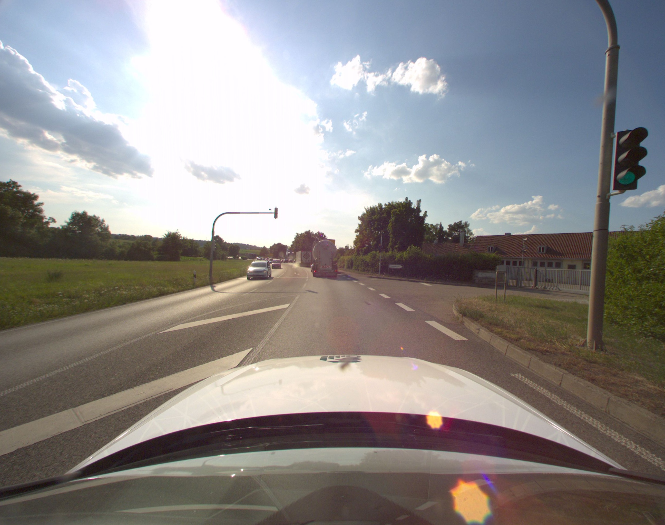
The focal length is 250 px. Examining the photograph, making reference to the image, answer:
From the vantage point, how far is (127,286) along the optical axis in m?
12.6

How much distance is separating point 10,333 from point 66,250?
5683 cm

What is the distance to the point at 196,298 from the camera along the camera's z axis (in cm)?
1113

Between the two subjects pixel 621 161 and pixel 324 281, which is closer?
pixel 621 161

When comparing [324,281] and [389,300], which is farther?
[324,281]

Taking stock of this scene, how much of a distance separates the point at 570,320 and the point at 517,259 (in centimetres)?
4769

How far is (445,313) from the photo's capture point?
7.23 m

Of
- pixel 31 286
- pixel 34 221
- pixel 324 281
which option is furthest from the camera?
pixel 34 221

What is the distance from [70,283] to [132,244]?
62.2m

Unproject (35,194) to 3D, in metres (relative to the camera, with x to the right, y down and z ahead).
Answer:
(-52.55, -11.37, 43.28)

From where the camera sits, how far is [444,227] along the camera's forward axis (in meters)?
76.4

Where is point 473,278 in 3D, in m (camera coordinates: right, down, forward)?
(13.11, 1.65, 23.82)

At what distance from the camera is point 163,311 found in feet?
26.9

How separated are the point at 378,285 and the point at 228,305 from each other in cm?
1031

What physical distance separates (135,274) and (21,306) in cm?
1058

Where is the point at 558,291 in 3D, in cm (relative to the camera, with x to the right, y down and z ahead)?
(1935, 262, 2170)

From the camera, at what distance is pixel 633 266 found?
215 inches

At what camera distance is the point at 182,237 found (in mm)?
78732

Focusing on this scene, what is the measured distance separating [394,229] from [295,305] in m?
24.8

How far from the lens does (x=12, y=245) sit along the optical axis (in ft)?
124

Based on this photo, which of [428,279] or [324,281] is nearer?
[324,281]

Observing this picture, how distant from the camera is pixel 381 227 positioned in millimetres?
35962

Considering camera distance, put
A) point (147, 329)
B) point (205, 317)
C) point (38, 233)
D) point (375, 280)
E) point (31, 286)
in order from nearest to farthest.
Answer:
point (147, 329)
point (205, 317)
point (31, 286)
point (375, 280)
point (38, 233)
